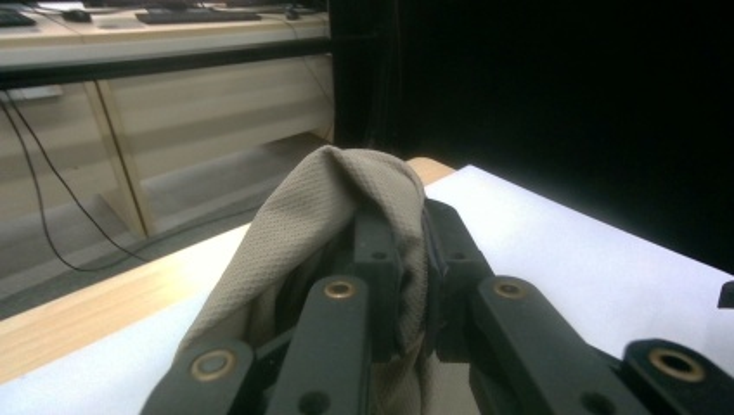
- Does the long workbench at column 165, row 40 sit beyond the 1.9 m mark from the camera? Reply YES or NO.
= NO
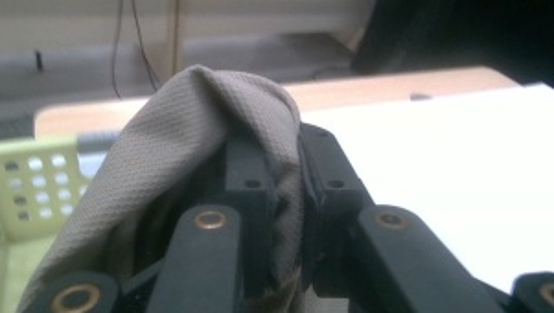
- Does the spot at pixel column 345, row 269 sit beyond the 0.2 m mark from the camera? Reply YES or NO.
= NO
